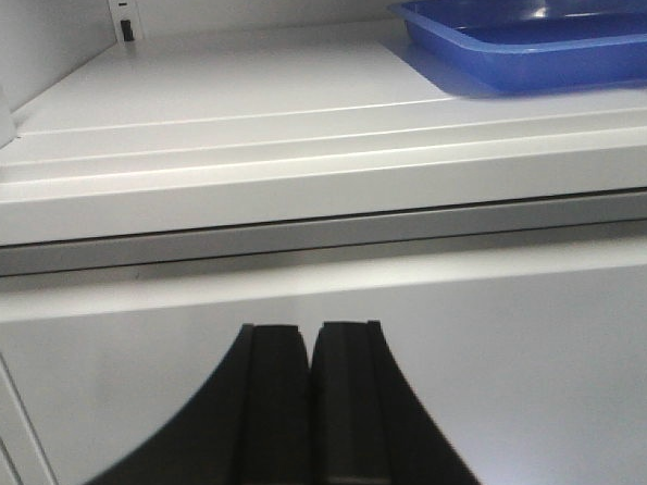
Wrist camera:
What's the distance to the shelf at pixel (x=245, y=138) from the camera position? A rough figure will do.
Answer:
around 302 mm
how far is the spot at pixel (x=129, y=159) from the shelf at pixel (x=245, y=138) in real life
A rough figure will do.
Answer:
around 63 mm
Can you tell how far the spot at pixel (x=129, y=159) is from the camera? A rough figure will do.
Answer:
around 284 mm
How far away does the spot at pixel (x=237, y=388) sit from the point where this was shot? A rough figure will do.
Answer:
around 89 mm
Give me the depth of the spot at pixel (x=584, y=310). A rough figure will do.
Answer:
around 317 mm
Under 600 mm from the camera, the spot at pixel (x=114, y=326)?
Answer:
yes
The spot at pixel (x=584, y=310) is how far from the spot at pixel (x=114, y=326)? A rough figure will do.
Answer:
around 269 mm
